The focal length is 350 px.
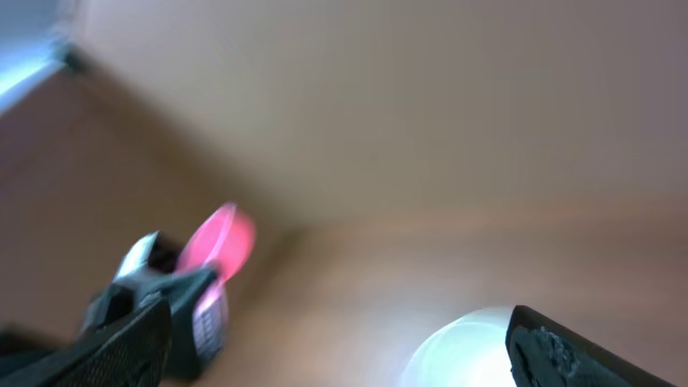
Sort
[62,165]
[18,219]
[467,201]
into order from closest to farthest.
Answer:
[467,201] → [18,219] → [62,165]

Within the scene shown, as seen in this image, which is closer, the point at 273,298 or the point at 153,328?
the point at 153,328

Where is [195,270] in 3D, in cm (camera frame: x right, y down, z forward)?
(-11.7, 6.2, 27.9)

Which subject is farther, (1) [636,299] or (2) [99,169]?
(2) [99,169]

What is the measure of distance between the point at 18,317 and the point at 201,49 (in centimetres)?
68.7

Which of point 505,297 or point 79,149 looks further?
point 79,149

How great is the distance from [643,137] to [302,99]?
1.637 ft

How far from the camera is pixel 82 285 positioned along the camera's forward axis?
80.4 centimetres

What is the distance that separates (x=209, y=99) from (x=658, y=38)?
2.409ft

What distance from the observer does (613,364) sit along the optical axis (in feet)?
0.207

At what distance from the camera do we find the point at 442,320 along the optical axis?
21.95 inches

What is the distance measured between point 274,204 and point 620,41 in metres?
0.841

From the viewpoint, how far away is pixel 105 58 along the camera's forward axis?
2.684 ft

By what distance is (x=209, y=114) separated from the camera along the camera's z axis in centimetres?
80.5

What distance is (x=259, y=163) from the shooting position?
874 mm

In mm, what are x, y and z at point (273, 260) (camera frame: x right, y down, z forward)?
(-204, 207, 1063)

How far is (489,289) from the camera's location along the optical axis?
1.781 ft

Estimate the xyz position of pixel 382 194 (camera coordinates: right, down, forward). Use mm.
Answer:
(89, 2, 748)

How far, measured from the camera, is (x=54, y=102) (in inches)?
31.91

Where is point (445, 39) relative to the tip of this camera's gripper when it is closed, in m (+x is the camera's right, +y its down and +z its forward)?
(0.133, -0.228, 0.342)

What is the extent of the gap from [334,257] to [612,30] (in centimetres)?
68.1

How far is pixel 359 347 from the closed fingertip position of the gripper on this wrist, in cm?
58.7

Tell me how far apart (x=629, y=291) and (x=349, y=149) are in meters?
0.472

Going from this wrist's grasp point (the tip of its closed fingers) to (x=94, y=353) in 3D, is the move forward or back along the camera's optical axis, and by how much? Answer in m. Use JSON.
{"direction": "back", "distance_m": 0.029}

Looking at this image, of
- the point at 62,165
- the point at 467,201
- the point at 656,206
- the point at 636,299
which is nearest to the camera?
the point at 636,299

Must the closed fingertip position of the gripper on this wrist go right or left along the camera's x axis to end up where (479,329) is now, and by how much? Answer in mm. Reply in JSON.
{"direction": "right", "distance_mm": 164}

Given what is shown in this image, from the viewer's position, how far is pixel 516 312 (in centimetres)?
9.2
